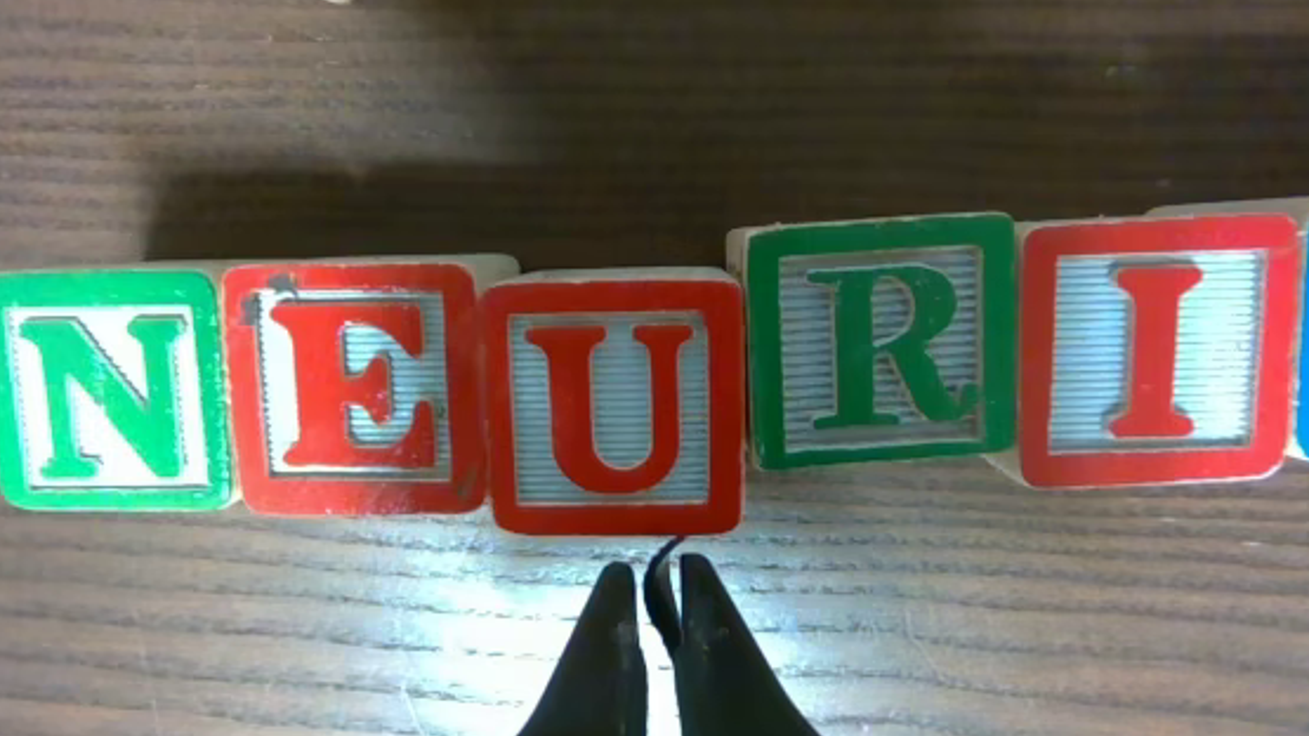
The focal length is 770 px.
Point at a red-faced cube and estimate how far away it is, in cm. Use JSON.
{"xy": [612, 343], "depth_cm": 8.7}
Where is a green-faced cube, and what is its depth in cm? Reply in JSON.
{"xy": [878, 296], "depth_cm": 8.5}
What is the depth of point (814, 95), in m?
0.11
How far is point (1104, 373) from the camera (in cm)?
8.6
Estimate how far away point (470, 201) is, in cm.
11.5
